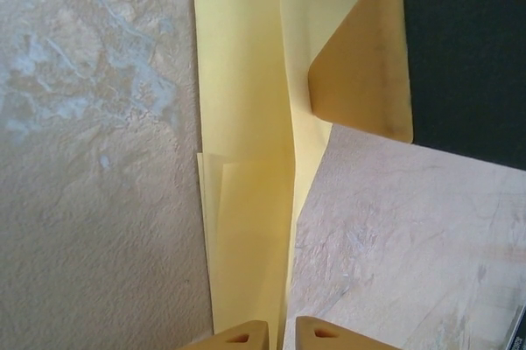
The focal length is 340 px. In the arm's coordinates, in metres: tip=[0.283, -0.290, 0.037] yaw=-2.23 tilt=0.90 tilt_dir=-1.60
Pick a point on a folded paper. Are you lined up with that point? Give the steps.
Folded paper: pixel (249, 175)
Going straight down, the gripper lands at: (237, 317)
Gap right in the picture ≈ 0.004 m
Gap up in the picture ≈ 0.045 m
Picture right, in the arm's axes = (cos(yaw), sin(yaw)) = (cos(-2.23), sin(-2.23)) = (-0.612, -0.790)
Picture up, in the arm's axes = (-sin(yaw), cos(yaw)) = (0.790, -0.612)
Move = gap right · picture right + gap up · picture up = 0.004 · (-0.612, -0.790) + 0.045 · (0.790, -0.612) = (0.033, -0.031) m
Target = tip + move = (0.283, -0.290) + (0.033, -0.031) = (0.316, -0.321) m
Length of the move = √(0.033² + (-0.031)²) = 0.045 m
Lined up (within 0.02 m)? 0.045 ≥ 0.02, so no
